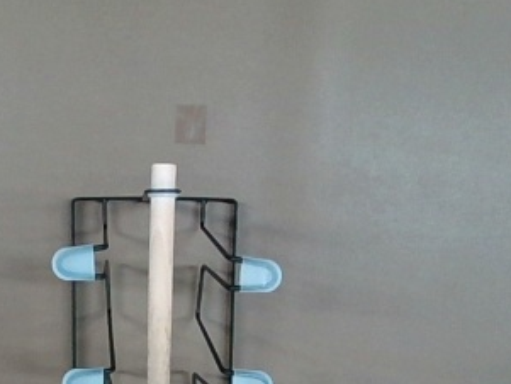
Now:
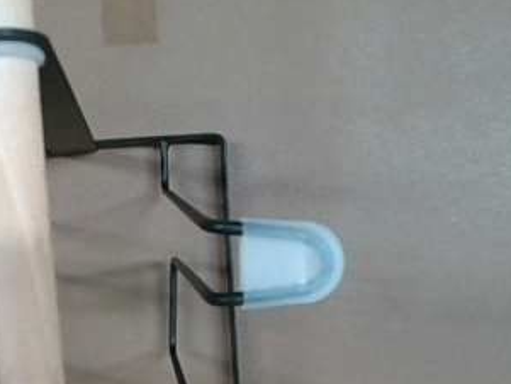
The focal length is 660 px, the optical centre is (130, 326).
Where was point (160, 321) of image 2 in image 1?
[192, 299]
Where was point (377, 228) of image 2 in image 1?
[318, 257]
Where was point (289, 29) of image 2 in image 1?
[278, 144]
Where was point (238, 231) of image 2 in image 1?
[239, 261]
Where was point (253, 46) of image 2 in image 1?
[257, 151]
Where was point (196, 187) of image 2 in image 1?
[218, 226]
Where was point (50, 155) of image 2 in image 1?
[139, 201]
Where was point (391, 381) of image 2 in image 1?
[320, 345]
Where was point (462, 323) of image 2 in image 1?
[362, 315]
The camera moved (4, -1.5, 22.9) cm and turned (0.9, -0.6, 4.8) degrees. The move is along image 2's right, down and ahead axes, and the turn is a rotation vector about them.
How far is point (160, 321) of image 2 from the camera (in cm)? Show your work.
In image 1: (192, 299)
Lens distortion: small
With the camera's turn undone = (192, 299) rotated by (-0.9, 0.6, -4.8) degrees = (197, 304)
Disparity in x = 197 − 160 = 37 px
Pixels from centre = 197 − 130 = 67 px
Depth = (focal length × move right − pixels from centre × move ahead) / disparity = (660 × 4 − 67 × 22.9) / 37 = (2640 − 1534.3) / 37 = 1105.7 / 37 = 29.9 cm
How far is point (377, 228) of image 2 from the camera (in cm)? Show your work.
In image 1: (318, 257)
Lens distortion: small
With the camera's turn undone = (318, 257) rotated by (-0.9, 0.6, -4.8) degrees = (319, 251)
Disparity in x = 319 − 377 = -58 px
Pixels from centre = 319 − 130 = 189 px
Depth = (focal length × move right − pixels from centre × move ahead) / disparity = (660 × 4 − 189 × 22.9) / (-58) = (2640 − 4328.1) / (-58) = -1688.1 / (-58) = 29.1 cm
